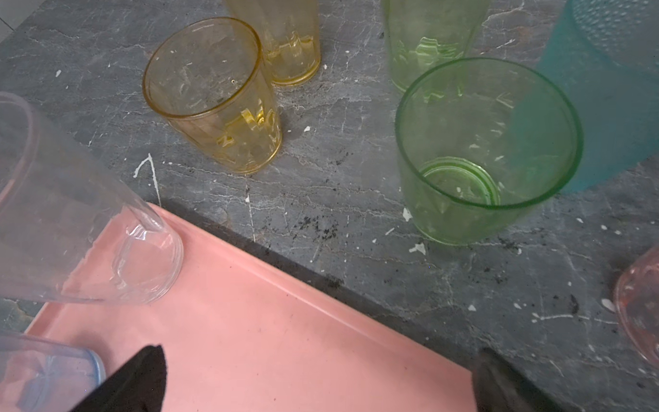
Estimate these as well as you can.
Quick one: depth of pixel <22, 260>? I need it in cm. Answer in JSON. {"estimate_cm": 14}
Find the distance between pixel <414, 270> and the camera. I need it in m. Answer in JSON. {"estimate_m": 0.23}
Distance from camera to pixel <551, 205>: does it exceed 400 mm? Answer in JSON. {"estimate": false}
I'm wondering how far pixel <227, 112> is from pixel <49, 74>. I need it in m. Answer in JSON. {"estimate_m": 0.35}
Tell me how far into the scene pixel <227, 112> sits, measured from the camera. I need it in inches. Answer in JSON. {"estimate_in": 8}
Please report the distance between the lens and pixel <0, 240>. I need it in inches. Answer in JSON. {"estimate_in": 5}
